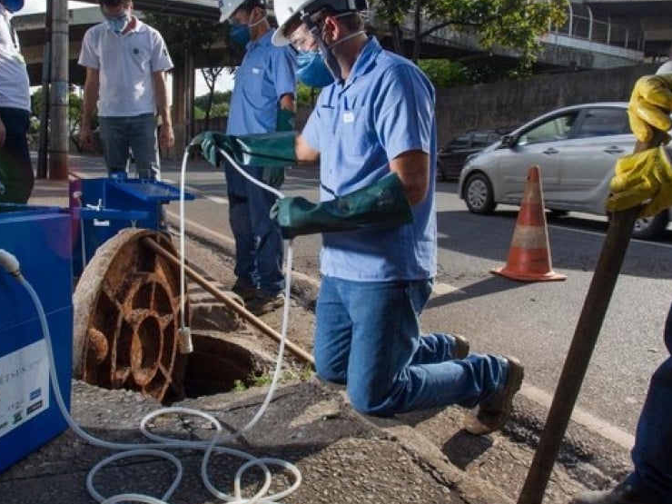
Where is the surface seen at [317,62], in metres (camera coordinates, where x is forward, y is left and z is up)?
(2.88, 0.07, 0.76)

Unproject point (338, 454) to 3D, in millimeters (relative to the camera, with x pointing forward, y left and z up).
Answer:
(2461, -9, -688)

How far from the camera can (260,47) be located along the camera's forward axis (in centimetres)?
478

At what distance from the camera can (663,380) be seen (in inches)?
80.2

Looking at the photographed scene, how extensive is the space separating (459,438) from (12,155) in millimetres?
3895

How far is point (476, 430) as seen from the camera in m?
2.91

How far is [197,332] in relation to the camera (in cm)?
434

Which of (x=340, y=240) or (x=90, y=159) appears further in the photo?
(x=90, y=159)

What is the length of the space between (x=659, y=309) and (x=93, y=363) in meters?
3.74

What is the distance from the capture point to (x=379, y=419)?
2807 mm

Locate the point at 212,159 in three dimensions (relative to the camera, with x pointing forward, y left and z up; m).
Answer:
(3.07, 0.52, 0.39)

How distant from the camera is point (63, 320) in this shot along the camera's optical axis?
2415mm

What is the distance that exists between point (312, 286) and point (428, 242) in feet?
10.0

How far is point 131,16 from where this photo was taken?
535cm

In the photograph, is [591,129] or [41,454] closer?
[41,454]

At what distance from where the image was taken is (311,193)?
41.6ft

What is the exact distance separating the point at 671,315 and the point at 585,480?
0.90 metres

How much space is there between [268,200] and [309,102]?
3637cm

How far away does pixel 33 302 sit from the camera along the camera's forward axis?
2.25m

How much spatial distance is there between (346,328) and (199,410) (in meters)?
0.71

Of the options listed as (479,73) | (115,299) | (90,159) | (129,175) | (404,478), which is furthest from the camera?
(479,73)

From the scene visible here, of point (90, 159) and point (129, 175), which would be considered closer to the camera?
point (129, 175)

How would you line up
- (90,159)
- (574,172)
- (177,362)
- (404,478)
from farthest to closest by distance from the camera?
(90,159) > (574,172) > (177,362) > (404,478)
